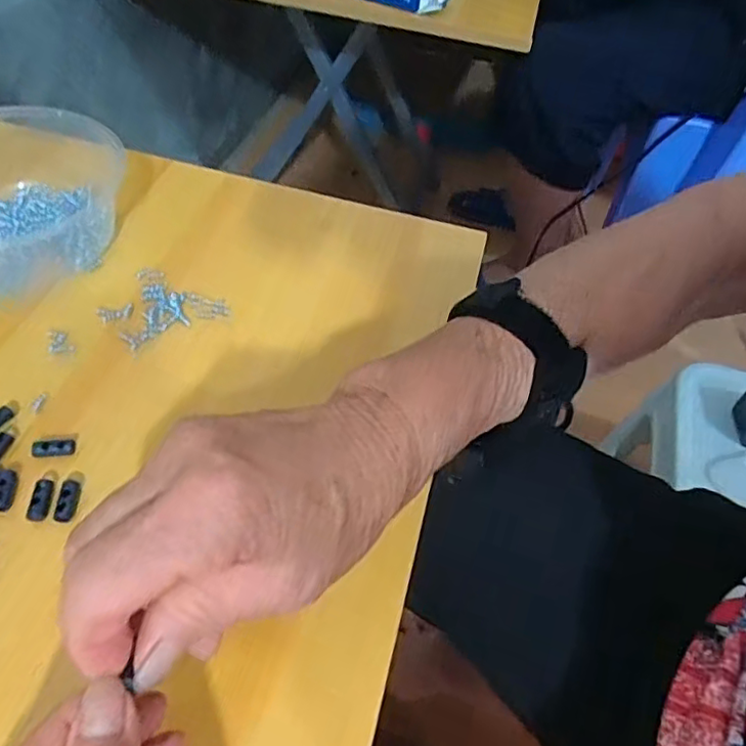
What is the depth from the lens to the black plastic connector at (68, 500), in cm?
28.4
